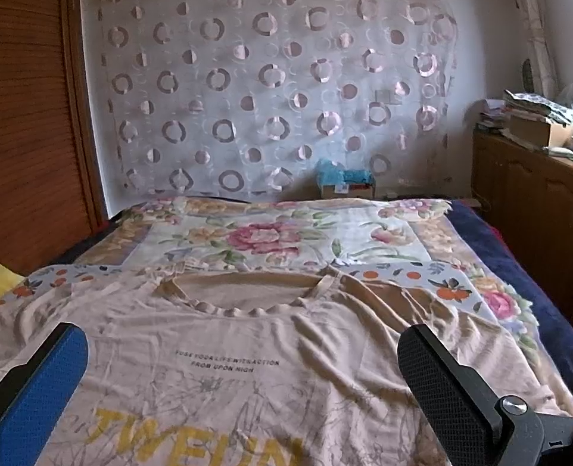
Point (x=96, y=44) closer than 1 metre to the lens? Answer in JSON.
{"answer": false}
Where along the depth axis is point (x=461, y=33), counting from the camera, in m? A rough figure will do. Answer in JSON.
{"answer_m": 1.8}
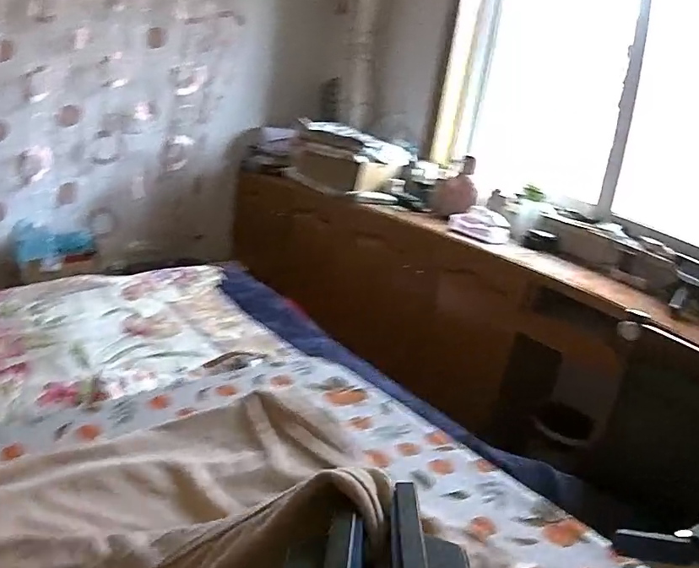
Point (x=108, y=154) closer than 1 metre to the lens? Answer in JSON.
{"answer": false}
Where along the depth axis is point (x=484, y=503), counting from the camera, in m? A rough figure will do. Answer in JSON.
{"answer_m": 0.4}
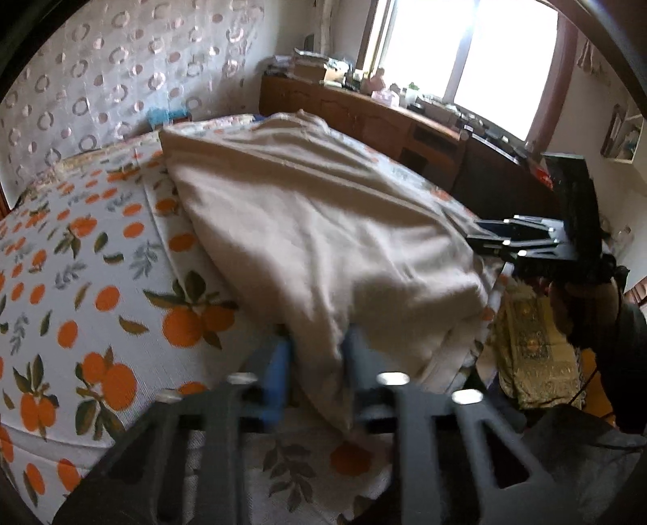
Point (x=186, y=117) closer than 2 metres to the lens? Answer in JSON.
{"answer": true}
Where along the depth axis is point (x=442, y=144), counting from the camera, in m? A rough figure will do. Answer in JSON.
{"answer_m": 1.0}
